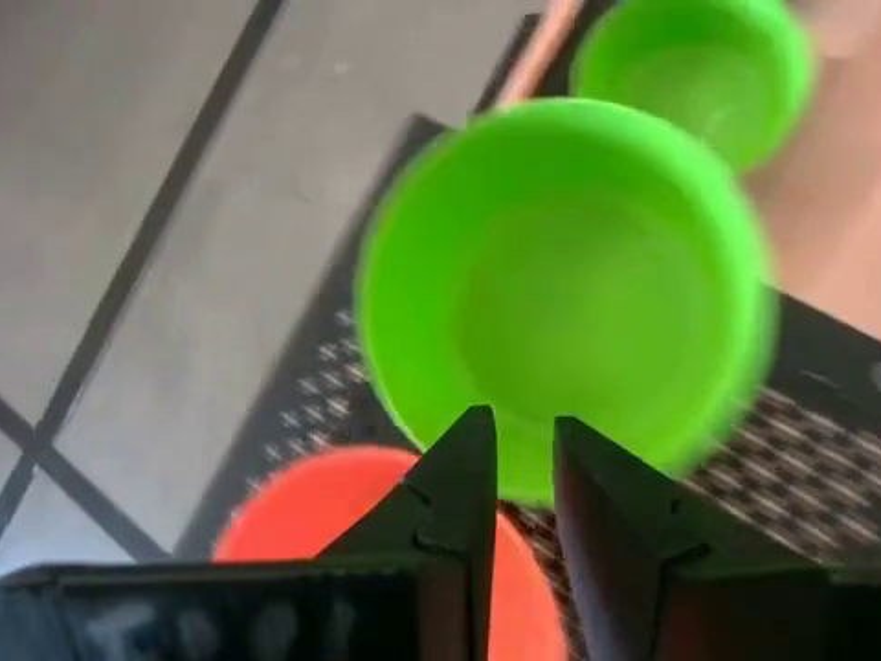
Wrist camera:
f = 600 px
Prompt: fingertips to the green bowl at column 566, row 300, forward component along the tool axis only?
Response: 107 millimeters.

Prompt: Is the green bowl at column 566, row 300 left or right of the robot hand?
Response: Right.

